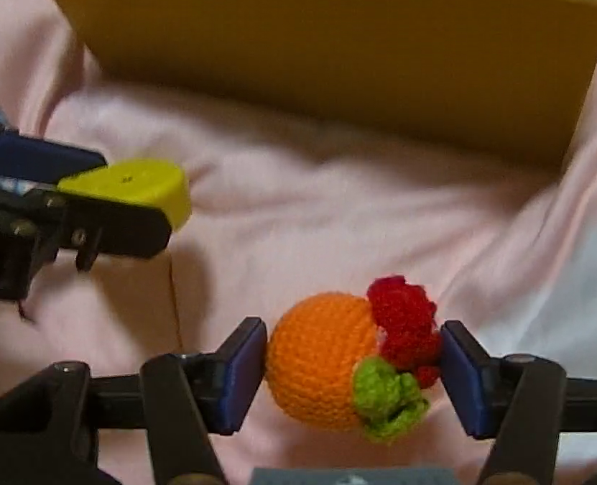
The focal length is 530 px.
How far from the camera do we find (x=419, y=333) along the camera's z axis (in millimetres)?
135

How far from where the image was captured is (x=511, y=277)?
20.0cm

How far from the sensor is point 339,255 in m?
0.236

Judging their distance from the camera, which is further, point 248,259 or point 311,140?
point 311,140

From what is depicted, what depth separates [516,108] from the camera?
0.218 metres

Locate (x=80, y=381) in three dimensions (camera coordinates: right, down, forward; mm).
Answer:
(-38, 24, 86)

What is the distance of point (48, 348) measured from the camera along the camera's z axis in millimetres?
242

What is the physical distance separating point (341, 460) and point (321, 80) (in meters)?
0.177

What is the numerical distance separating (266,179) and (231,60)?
0.222ft

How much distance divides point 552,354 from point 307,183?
0.138m

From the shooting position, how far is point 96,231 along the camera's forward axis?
0.159 m

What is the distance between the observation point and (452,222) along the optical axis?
0.236 m

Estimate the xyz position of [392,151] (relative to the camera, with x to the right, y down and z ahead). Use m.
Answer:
(0.047, -0.045, 0.264)

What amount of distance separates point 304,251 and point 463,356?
0.439 feet

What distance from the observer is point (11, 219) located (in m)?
0.118

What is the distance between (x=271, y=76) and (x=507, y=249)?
0.148 m

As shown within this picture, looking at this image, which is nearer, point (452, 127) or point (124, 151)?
point (452, 127)

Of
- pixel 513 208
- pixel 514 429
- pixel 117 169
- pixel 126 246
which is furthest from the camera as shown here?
pixel 513 208

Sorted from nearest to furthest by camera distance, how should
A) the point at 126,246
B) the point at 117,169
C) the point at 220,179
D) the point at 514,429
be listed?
the point at 514,429
the point at 126,246
the point at 117,169
the point at 220,179

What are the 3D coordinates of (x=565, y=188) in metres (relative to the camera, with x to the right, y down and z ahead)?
(0.103, -0.020, 0.190)

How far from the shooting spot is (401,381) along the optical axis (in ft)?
0.429

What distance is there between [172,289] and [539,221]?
16.9 cm
